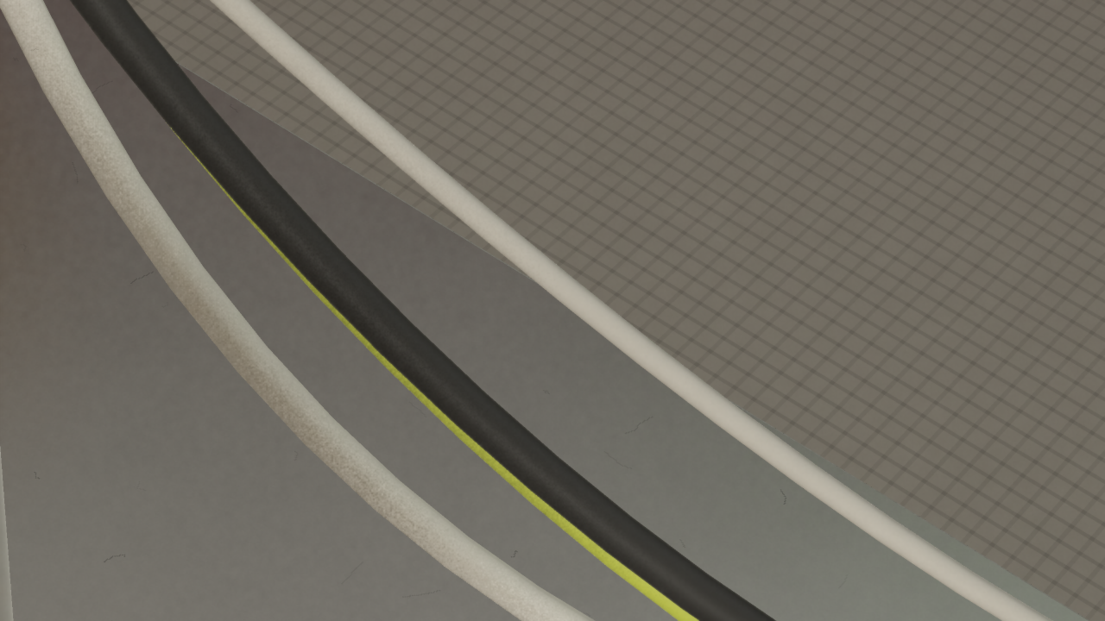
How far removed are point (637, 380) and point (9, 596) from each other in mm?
282

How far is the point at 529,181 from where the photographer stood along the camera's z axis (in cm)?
213.9

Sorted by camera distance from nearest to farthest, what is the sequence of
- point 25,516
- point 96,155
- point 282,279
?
point 96,155
point 25,516
point 282,279

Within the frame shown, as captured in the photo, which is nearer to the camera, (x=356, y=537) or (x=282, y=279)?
(x=356, y=537)

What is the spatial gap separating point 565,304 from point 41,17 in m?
0.109

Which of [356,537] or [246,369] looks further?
[356,537]

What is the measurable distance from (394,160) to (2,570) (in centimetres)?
20.0

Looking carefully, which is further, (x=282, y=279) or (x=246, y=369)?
(x=282, y=279)

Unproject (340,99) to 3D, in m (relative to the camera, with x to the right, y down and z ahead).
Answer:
(-0.037, -0.036, 0.561)

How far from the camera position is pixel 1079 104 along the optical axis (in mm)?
2230

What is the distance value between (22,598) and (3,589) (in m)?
0.174

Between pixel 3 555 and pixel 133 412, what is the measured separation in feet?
0.751

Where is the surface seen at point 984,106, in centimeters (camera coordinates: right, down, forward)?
(29.6, -14.0, 222.2)

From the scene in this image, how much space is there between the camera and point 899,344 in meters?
2.065

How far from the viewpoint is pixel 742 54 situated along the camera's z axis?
2.239 meters

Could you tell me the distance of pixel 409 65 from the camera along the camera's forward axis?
2.206m

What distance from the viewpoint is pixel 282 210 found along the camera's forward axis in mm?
589

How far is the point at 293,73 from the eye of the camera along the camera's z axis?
56.2 cm

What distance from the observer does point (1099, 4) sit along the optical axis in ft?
7.556

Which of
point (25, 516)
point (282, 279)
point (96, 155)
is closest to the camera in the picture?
point (96, 155)

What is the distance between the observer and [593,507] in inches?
23.74

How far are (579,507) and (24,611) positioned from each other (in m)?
0.330

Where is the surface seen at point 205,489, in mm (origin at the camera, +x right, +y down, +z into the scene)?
(-99, 51, 927)
